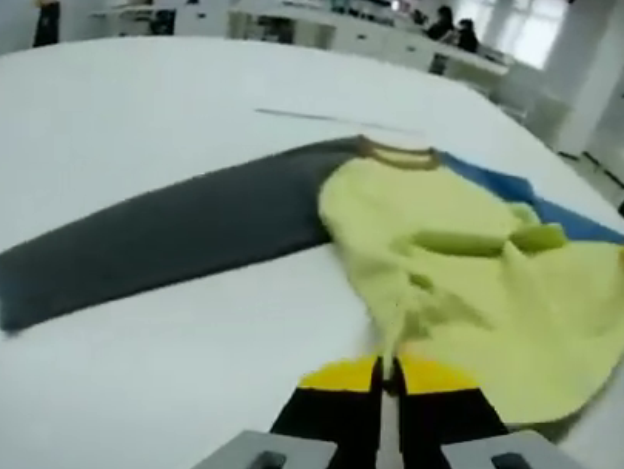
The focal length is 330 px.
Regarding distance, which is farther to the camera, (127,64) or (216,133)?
(127,64)

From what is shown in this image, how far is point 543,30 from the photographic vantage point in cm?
329.0

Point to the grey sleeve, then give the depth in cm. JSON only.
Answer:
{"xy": [156, 241], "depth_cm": 24.8}

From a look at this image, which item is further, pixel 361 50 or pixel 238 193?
pixel 361 50

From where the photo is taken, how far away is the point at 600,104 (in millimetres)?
2736

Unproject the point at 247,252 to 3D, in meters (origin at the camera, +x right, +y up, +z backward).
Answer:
(-0.052, -0.014, -0.257)

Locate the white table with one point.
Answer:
(110, 364)

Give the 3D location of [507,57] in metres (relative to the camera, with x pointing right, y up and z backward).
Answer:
(2.774, 2.651, -3.691)

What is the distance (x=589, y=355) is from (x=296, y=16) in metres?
2.463

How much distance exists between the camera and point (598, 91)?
263.6 cm

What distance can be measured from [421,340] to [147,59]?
811mm

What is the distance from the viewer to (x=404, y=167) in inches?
15.74

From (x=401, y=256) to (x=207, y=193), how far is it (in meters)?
0.188

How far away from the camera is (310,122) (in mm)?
469

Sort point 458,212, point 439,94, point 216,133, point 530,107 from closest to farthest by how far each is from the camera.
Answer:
point 458,212 → point 216,133 → point 439,94 → point 530,107

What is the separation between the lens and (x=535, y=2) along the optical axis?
331.6 cm

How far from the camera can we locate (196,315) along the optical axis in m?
0.210

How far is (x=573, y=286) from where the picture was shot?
0.224 m

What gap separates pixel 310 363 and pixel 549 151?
32.06 inches
